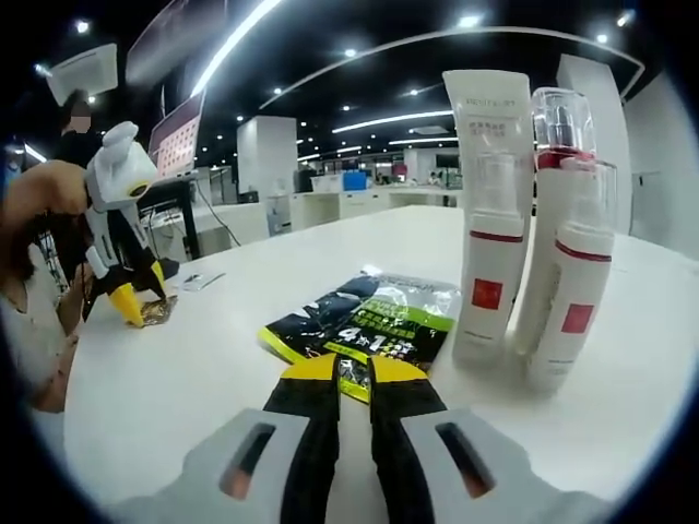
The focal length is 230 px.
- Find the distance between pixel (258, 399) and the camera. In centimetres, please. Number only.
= 10.8
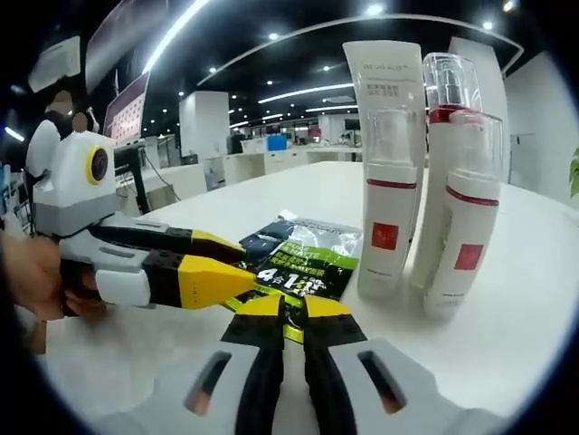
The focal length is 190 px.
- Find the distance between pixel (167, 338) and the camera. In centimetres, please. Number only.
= 9.0
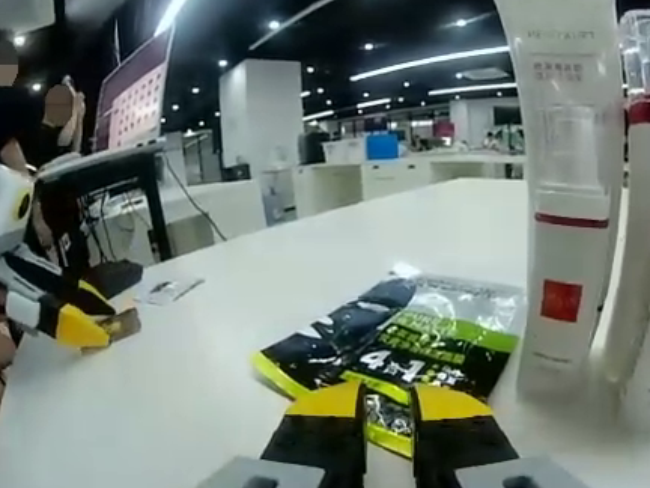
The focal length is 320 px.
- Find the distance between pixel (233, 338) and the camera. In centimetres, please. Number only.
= 20.8
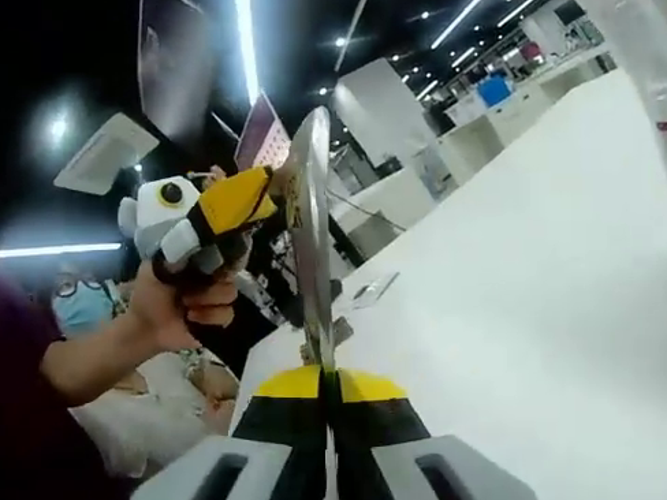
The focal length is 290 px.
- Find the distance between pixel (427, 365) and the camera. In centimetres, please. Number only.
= 17.0
